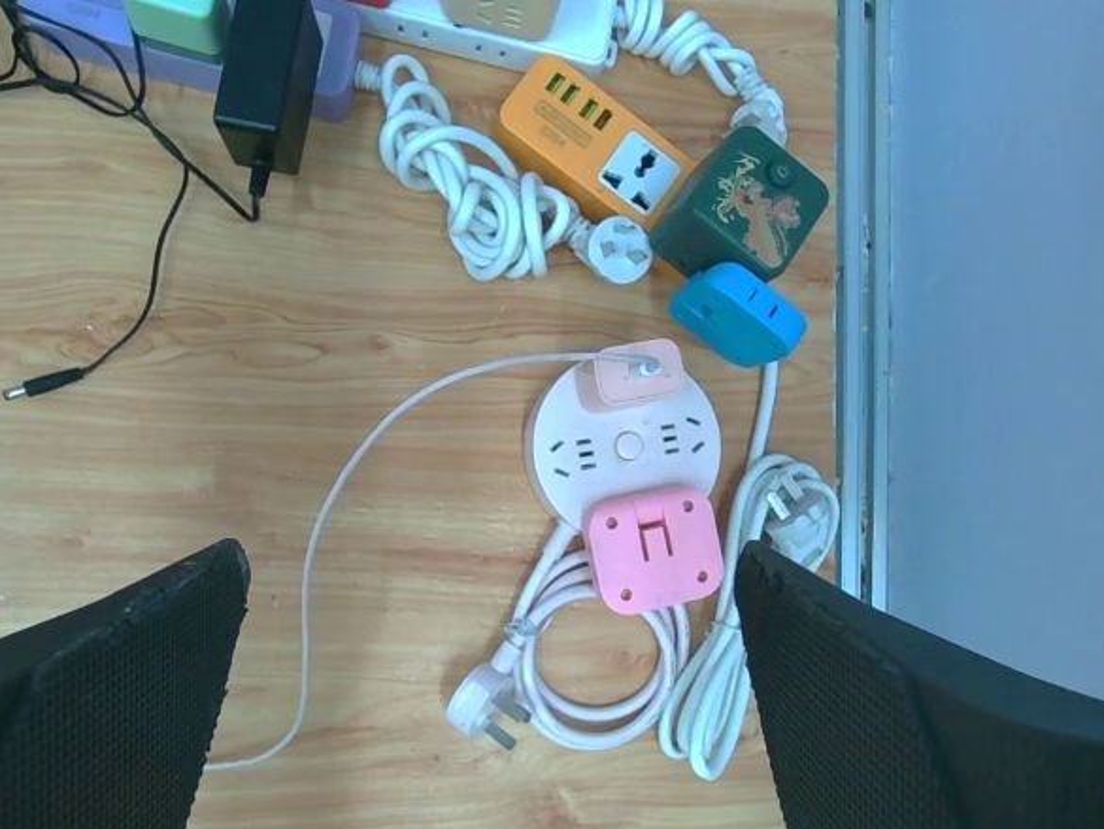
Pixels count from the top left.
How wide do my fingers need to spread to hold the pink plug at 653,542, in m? 0.065 m
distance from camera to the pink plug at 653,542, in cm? 40.3 cm
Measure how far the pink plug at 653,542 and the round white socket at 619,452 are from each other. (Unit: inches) 2.0 in
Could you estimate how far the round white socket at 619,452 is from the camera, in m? 0.419 m
